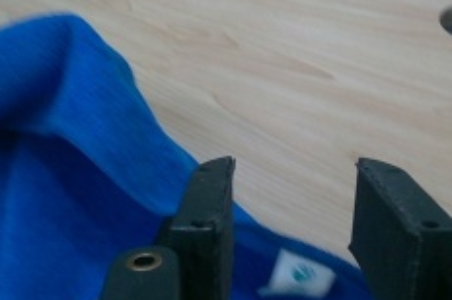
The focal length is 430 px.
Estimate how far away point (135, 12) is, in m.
0.326
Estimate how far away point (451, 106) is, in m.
0.245
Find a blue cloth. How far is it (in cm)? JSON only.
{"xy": [20, 170], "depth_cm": 20.9}
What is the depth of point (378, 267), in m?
0.087
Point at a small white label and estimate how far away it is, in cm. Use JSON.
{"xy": [302, 277], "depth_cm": 17.4}
